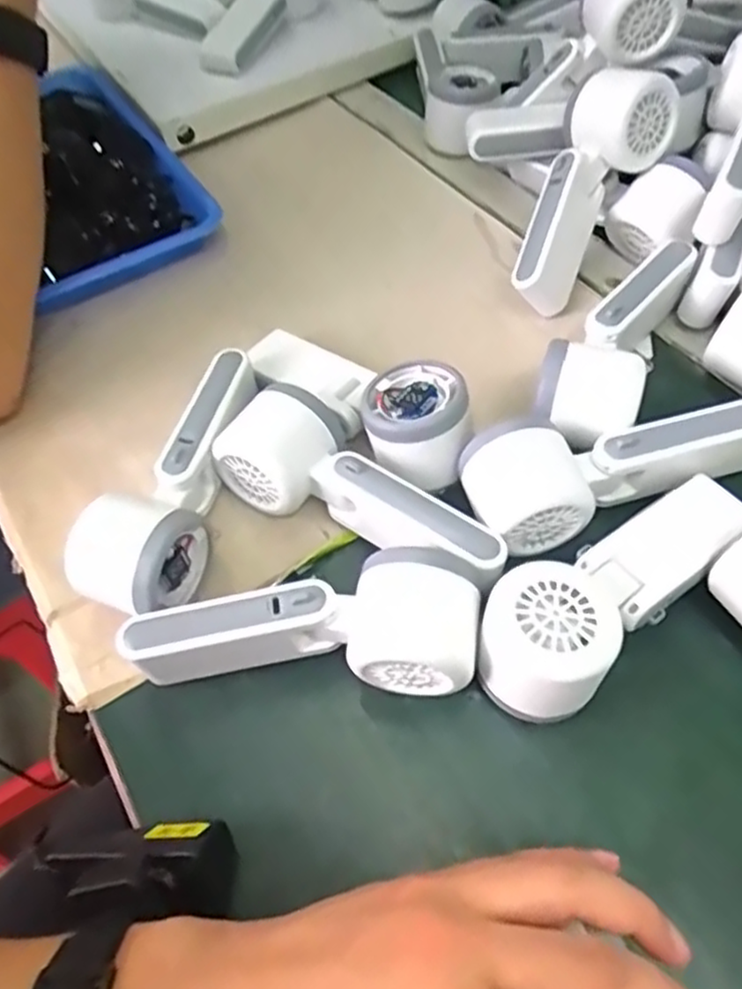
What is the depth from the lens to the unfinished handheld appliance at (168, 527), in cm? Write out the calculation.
Edge pixels: (229, 349), (123, 613)
Physical span across the line of sight ≈ 15.6 cm
Span in the image = √((229 − 123)² + (613 − 349)²) = 284 px
Focal length ≈ 710 px
Depth = focal length × physical span ÷ span in the image = 710 × 15.6 ÷ 284 = 39.0 cm
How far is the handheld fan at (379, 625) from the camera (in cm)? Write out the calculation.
Edge pixels: (120, 627), (476, 643)
Physical span across the line of sight ≈ 17.2 cm
Span in the image = √((476 − 120)² + (643 − 627)²) = 356 px
Depth = focal length × physical span ÷ span in the image = 710 × 17.2 ÷ 356 = 34.3 cm
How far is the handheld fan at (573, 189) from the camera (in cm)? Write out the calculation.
Edge pixels: (656, 71), (514, 288)
Physical span across the line of sight ≈ 16.9 cm
Span in the image = √((656 − 514)² + (288 − 71)²) = 259 px
Depth = focal length × physical span ÷ span in the image = 710 × 16.9 ÷ 259 = 46.3 cm
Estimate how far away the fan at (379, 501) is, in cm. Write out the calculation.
Edge pixels: (244, 408), (484, 589)
Physical span across the line of sight ≈ 16.0 cm
Span in the image = √((484 − 244)² + (589 − 408)²) = 301 px
Depth = focal length × physical span ÷ span in the image = 710 × 16.0 ÷ 301 = 37.7 cm
